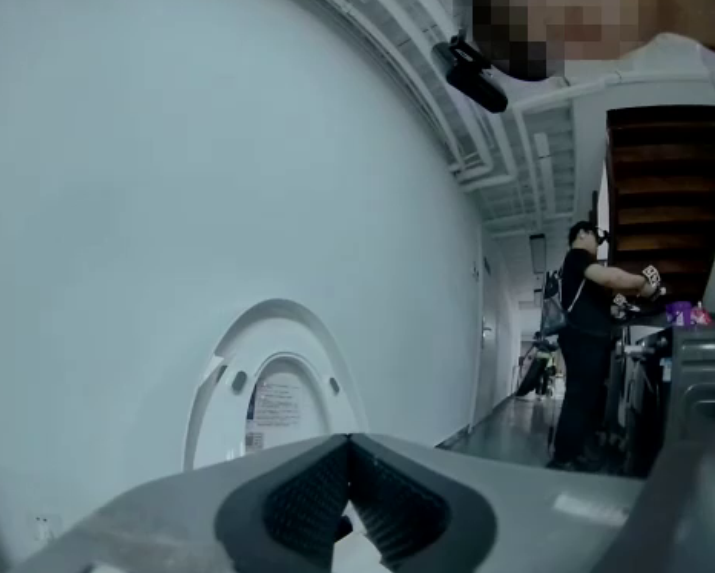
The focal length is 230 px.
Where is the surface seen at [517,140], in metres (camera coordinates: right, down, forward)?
(1.364, -1.267, 1.635)

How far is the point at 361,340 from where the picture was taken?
0.771 m

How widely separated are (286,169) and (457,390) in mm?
1702

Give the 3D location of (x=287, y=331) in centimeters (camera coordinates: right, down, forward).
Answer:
(-16.3, 10.3, 51.7)

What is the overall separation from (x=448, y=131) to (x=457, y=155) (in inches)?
10.63

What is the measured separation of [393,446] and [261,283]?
20.02 inches

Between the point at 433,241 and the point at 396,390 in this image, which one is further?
the point at 433,241

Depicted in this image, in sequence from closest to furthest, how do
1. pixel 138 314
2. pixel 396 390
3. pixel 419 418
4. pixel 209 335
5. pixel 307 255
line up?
1. pixel 138 314
2. pixel 209 335
3. pixel 307 255
4. pixel 396 390
5. pixel 419 418

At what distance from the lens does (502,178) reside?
1836mm

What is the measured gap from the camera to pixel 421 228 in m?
1.248

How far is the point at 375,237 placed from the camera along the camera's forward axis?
90.2 cm

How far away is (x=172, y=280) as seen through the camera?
37.4cm

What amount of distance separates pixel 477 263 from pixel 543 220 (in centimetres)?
117.9

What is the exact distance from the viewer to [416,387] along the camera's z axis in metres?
1.040

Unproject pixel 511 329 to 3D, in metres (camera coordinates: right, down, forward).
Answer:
(3.051, 0.776, 4.086)

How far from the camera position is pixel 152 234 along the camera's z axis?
355 millimetres

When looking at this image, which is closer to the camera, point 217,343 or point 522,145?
point 217,343

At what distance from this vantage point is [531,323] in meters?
4.744

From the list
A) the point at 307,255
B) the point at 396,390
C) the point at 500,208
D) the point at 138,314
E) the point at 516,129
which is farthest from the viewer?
the point at 500,208

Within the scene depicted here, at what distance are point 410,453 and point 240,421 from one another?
1.181ft

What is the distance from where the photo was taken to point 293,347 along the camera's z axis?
481mm

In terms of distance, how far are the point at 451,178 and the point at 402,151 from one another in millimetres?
885

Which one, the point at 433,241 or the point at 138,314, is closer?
the point at 138,314
